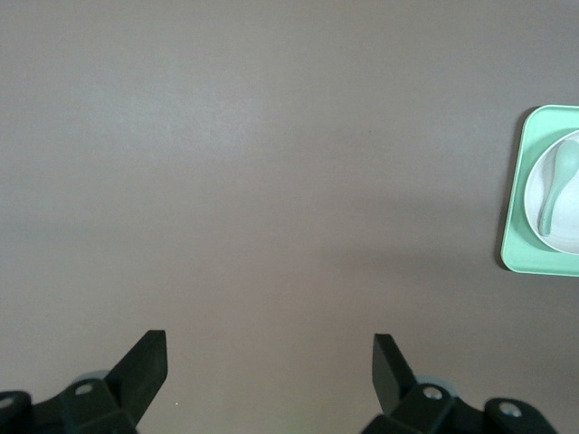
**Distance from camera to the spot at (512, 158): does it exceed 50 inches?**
No

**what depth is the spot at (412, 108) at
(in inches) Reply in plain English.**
The estimated depth of the spot at (412, 108) from the camera is 21.3 inches.

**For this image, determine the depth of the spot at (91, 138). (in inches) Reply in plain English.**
The camera sees the spot at (91, 138) at a depth of 22.2 inches.

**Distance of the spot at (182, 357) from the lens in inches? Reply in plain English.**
Looking through the camera, the spot at (182, 357) is about 24.7 inches away.

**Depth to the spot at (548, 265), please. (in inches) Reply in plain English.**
From the viewpoint of this photo, the spot at (548, 265) is 22.5 inches away.

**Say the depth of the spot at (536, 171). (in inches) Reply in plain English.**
The camera is separated from the spot at (536, 171) by 21.4 inches.

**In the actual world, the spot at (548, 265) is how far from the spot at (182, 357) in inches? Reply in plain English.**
The distance from the spot at (548, 265) to the spot at (182, 357) is 25.4 inches.

